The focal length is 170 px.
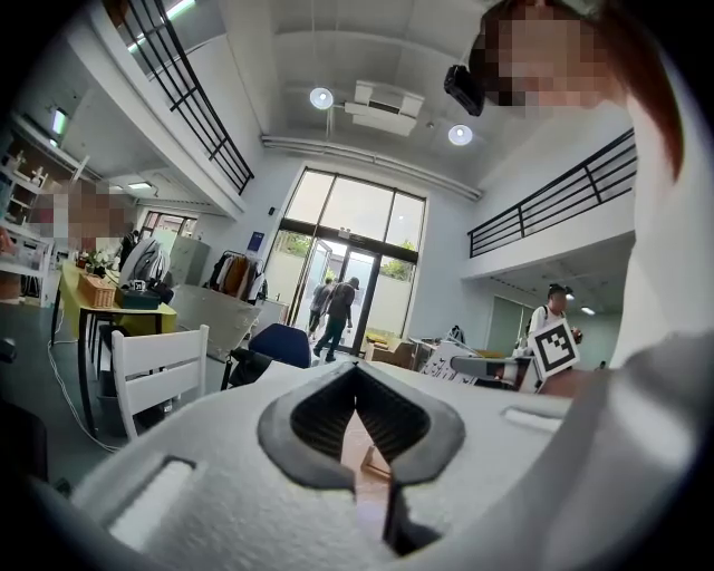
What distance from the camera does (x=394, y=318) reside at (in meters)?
3.876

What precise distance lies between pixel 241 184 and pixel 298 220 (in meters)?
1.806

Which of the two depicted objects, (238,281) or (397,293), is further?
(397,293)

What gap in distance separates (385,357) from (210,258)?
4.495 metres

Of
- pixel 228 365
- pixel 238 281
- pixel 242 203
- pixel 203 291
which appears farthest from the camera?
pixel 242 203

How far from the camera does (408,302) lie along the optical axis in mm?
3901

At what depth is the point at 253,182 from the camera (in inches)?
144.58

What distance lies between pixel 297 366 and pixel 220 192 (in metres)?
3.736

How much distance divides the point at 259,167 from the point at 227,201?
162.9cm

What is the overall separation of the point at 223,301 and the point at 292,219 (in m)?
2.546

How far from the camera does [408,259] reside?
13.214 ft

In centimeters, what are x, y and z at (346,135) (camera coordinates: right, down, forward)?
(-28.1, -405.3, 380.4)

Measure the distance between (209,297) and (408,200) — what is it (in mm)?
5135

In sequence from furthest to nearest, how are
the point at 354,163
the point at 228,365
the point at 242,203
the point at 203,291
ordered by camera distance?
the point at 354,163
the point at 242,203
the point at 203,291
the point at 228,365

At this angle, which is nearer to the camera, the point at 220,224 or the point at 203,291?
the point at 203,291

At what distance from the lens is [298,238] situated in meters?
3.932

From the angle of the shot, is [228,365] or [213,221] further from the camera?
[213,221]

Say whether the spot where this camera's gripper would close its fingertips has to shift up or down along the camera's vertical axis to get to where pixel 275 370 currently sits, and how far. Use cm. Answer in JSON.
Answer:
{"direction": "down", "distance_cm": 31.4}

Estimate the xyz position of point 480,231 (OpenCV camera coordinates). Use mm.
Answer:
(3199, -1294, 3694)

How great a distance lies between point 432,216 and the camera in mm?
4051

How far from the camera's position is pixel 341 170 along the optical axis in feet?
13.490

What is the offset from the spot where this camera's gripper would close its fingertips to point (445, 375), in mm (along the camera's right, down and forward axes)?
(151, 115, 147)

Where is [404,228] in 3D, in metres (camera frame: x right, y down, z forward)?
(1.250, -1.396, 4.203)

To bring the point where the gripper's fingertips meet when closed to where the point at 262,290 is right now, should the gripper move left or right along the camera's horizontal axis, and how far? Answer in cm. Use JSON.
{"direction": "left", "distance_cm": 188.8}

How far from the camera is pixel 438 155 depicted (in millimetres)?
3872

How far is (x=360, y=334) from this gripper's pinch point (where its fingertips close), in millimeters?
3822

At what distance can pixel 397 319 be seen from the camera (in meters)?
3.876
